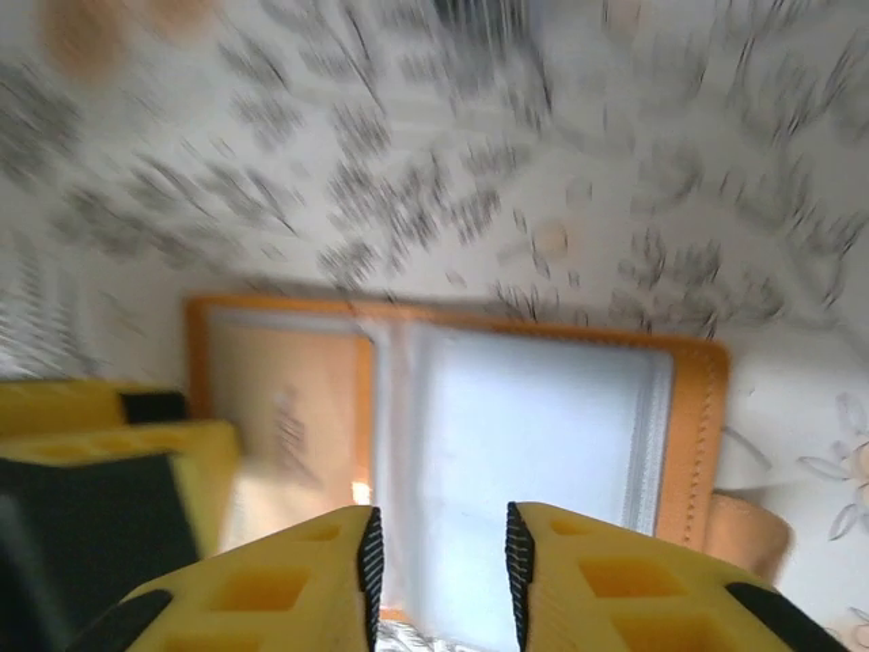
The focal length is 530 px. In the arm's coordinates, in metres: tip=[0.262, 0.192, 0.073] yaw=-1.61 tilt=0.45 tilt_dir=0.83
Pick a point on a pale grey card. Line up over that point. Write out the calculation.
Pale grey card: pixel (530, 435)
Where the gripper would land: (517, 419)
Error right in the image ≈ 0.004 m
Error up in the image ≈ -0.005 m
Image right, in the arm's axes = (cos(yaw), sin(yaw)) = (cos(-1.61), sin(-1.61)) = (-0.039, -0.999)
Image up, in the arm's axes = (-sin(yaw), cos(yaw)) = (0.999, -0.039)
Move = error right · image right + error up · image up = 0.004 · (-0.039, -0.999) + (-0.005) · (0.999, -0.039) = (-0.005, -0.004) m
Goal = tip + move = (0.262, 0.192) + (-0.005, -0.004) = (0.257, 0.188) m
Distance to move = √((-0.005)² + (-0.004)²) = 0.006 m
Lined up already (within 0.02 m)? 0.006 < 0.02, so yes
